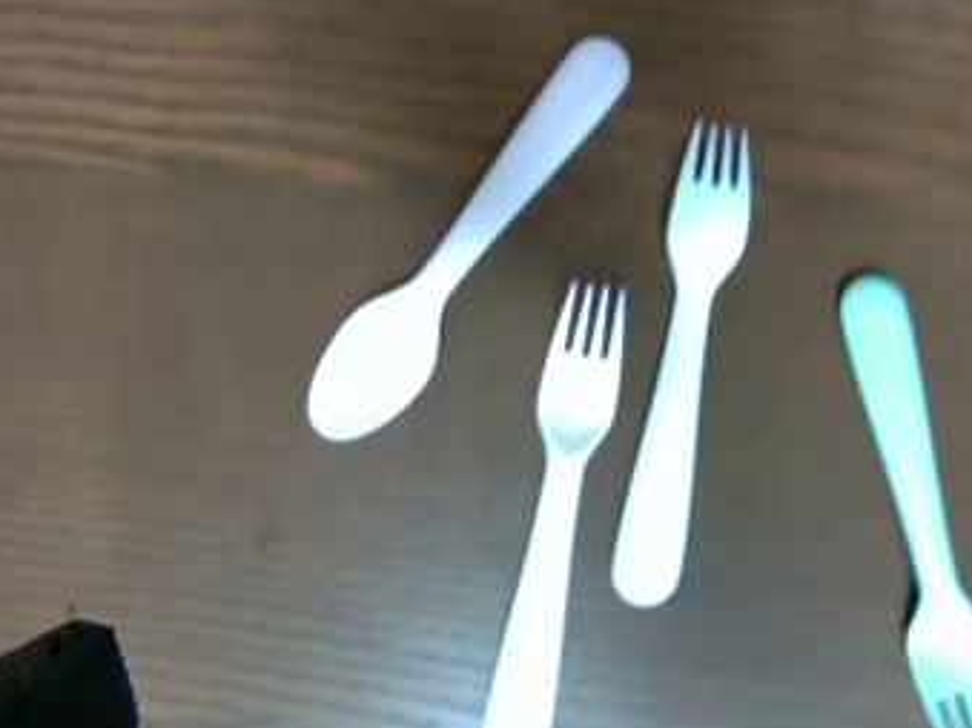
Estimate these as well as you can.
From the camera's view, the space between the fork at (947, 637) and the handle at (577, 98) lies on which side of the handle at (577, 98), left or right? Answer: right
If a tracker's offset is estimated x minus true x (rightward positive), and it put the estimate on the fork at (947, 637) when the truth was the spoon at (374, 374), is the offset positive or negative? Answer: positive
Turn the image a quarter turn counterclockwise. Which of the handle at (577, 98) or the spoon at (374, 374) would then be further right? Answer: the spoon
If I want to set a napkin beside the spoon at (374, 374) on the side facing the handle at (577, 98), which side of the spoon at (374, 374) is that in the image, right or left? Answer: right
